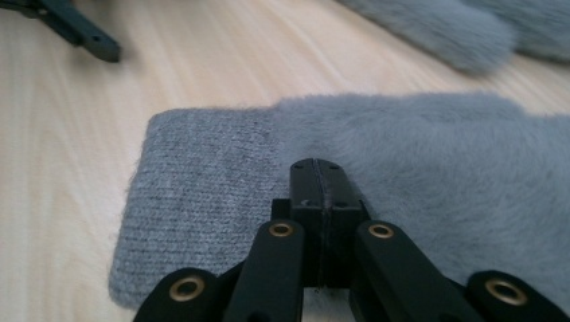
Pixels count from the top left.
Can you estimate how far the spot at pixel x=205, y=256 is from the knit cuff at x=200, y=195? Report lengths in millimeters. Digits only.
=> 27
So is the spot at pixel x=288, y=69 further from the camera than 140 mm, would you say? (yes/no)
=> Yes.
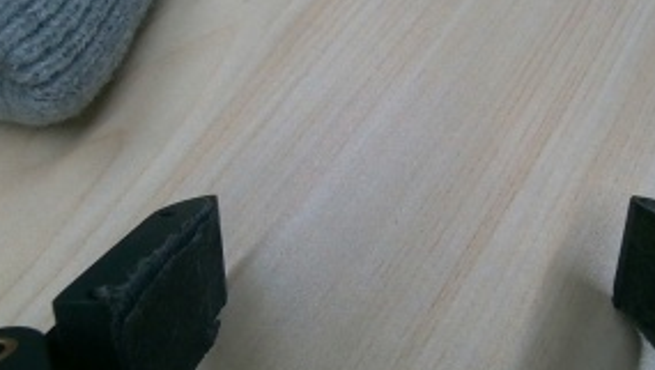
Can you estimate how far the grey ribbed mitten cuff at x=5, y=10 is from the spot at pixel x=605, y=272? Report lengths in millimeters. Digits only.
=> 135
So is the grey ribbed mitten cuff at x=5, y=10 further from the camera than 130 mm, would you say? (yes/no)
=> No.
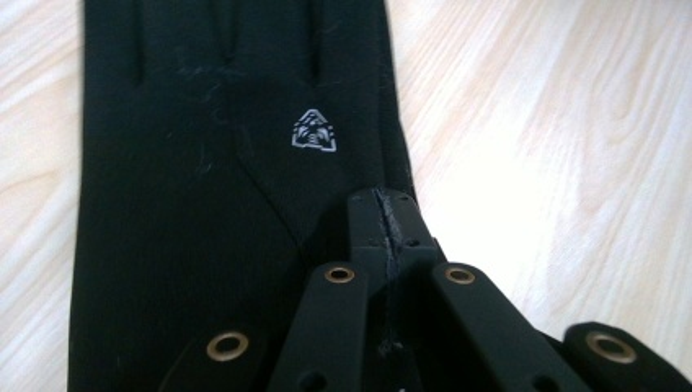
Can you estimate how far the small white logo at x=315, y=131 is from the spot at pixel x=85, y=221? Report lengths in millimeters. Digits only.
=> 70
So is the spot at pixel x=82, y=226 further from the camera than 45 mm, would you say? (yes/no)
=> Yes.
